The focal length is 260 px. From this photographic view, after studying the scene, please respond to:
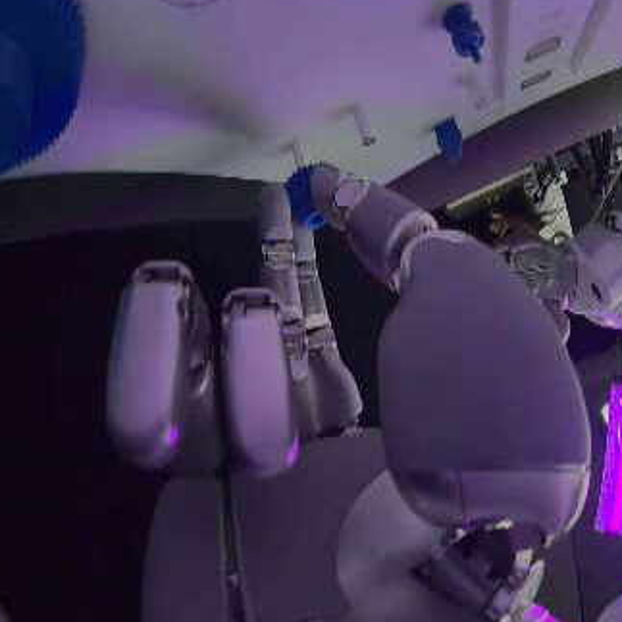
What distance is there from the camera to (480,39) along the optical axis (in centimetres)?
7.0

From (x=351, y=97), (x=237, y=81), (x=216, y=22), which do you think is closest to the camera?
(x=216, y=22)

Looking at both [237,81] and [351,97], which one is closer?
[237,81]

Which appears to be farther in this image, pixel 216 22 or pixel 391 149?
pixel 391 149

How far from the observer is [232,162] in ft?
0.48

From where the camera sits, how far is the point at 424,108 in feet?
0.48

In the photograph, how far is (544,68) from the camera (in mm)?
95

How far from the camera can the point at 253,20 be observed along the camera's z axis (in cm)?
6.6

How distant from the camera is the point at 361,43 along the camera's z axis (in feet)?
0.28

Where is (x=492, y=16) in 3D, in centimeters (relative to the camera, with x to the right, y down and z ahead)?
(8.0, -11.3, 7.0)

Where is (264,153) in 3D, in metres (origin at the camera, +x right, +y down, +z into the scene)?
(-0.031, -0.076, 0.148)

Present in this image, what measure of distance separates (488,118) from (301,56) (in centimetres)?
19.4

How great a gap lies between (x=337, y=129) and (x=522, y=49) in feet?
0.40

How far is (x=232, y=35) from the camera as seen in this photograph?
69 millimetres

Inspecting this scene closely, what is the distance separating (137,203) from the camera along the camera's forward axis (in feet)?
0.51

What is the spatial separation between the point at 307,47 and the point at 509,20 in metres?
0.10

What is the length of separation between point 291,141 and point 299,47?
63 mm

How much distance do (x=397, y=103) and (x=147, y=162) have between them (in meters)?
0.15

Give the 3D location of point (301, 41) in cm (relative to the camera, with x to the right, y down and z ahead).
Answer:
(-0.8, -8.2, 8.0)

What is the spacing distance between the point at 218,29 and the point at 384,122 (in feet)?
0.41

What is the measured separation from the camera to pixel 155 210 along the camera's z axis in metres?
0.17

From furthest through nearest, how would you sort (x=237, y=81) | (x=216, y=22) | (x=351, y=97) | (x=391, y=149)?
(x=391, y=149) → (x=351, y=97) → (x=237, y=81) → (x=216, y=22)

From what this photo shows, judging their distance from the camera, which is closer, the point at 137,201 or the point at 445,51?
the point at 445,51
